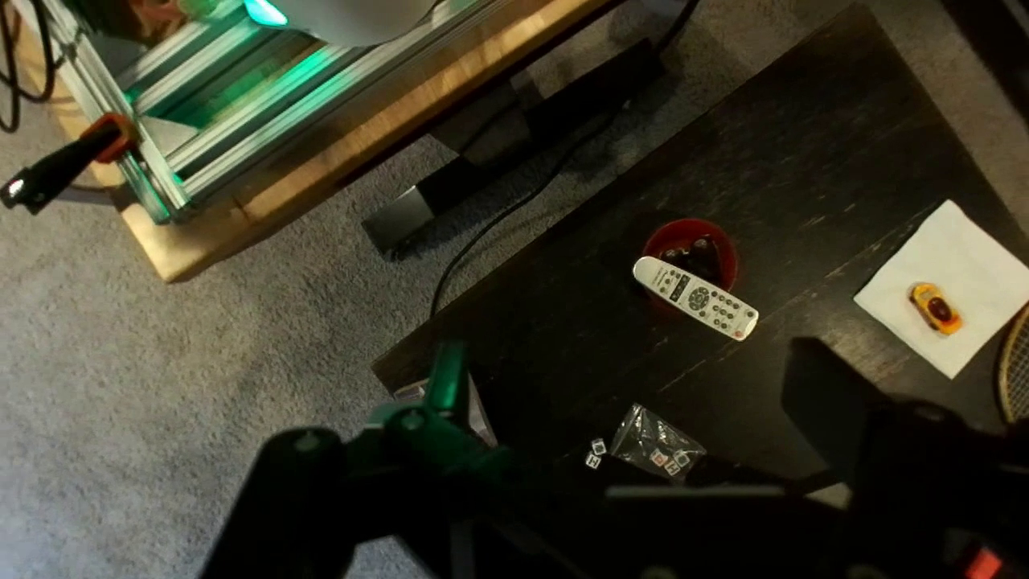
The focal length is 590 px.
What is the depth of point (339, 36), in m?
0.422
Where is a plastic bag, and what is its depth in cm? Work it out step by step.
Pixel: (652, 445)
Opposite edges: (620, 426), (690, 468)
Span in pixels = √((690 - 620)² + (468 - 426)²) = 82 px
True span ≈ 11.2 cm
Distance = focal length · true span / span in pixels = 590 · 11.2 / 82 = 80.6 cm
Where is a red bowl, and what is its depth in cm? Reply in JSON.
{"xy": [680, 232], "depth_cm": 72.9}
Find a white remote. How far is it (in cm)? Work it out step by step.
Pixel: (709, 304)
Opposite edges: (636, 262), (752, 329)
Span in pixels = √((752 - 636)² + (329 - 262)²) = 134 px
True span ≈ 15.9 cm
Distance = focal length · true span / span in pixels = 590 · 15.9 / 134 = 70.0 cm
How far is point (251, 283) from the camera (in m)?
1.281
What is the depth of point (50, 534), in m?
1.395
